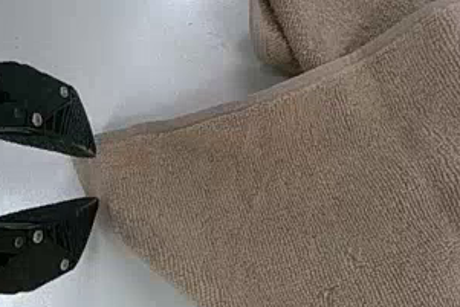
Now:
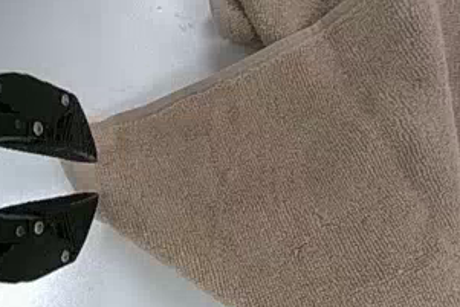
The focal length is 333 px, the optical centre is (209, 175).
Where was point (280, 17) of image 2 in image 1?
[321, 42]
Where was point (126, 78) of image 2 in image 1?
[151, 93]
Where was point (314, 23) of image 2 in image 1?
[353, 51]
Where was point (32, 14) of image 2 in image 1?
[58, 19]
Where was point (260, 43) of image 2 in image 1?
[298, 67]
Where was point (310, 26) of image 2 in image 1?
[350, 54]
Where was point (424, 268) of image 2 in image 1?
out of view
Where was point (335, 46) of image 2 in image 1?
[376, 76]
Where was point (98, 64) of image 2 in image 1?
[123, 76]
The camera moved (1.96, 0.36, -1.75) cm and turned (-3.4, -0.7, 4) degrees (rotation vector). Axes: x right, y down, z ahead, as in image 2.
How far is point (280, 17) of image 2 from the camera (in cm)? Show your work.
Match in image 1: (321, 42)
Lens distortion: small
With the camera's turn undone = (321, 42) rotated by (3.4, 0.7, -4) degrees = (318, 10)
Disparity in x = 318 - 280 = 38 px
Pixels from centre = 318 - 209 = 109 px
Depth = (focal length * move right - pixels from centre * move ahead) / disparity = (333 * 1.96 - 109 * (-1.75)) / 38 = (652.68 - (-190.75)) / 38 = 843.43 / 38 = 22.2 cm
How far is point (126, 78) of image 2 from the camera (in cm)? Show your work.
Match in image 1: (151, 93)
Lens distortion: small
With the camera's turn undone = (151, 93) rotated by (3.4, 0.7, -4) degrees = (148, 76)
Disparity in x = 148 - 126 = 22 px
Pixels from centre = 148 - 209 = -61 px
Depth = (focal length * move right - pixels from centre * move ahead) / disparity = (333 * 1.96 - (-61) * (-1.75)) / 22 = (652.68 - 106.75) / 22 = 545.93 / 22 = 24.8 cm
